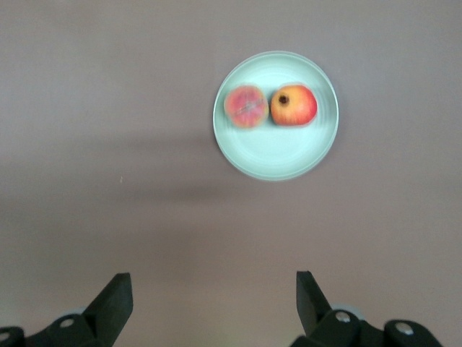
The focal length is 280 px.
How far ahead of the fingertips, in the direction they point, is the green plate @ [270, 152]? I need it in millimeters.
384 millimeters
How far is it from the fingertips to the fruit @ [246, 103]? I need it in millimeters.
338 millimeters
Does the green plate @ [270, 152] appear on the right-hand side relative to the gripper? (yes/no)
yes
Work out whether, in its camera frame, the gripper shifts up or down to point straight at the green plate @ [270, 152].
up
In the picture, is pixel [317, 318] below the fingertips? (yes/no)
yes
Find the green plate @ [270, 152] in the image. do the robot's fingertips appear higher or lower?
lower
